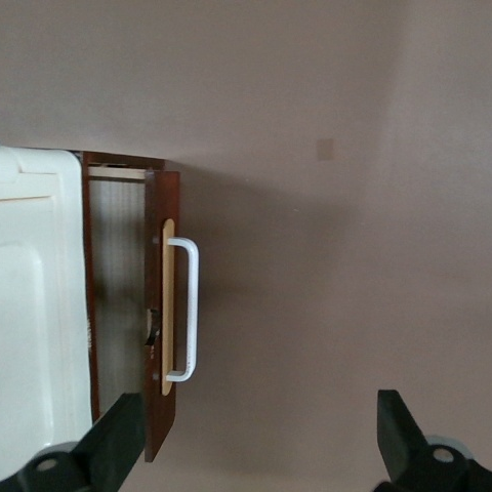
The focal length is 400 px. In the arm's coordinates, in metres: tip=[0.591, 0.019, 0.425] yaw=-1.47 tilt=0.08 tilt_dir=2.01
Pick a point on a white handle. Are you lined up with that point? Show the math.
White handle: at (177, 376)
Going straight down, the gripper lands at: (299, 230)
Gap right in the picture ≈ -0.136 m
Gap up in the picture ≈ -0.147 m
Picture right, in the arm's axes = (cos(yaw), sin(yaw)) = (cos(-1.47), sin(-1.47)) = (0.101, -0.995)
Picture up, in the arm's axes = (-sin(yaw), cos(yaw)) = (0.995, 0.101)
Move = gap right × picture right + gap up × picture up = -0.136 × (0.101, -0.995) + (-0.147) × (0.995, 0.101) = (-0.160, 0.120) m
New position = tip + move = (0.591, 0.019) + (-0.160, 0.120) = (0.431, 0.139) m
Length of the move = √((-0.160)² + 0.120²) = 0.200 m
Lined up (within 0.02 m)? 0.200 ≥ 0.02, so no
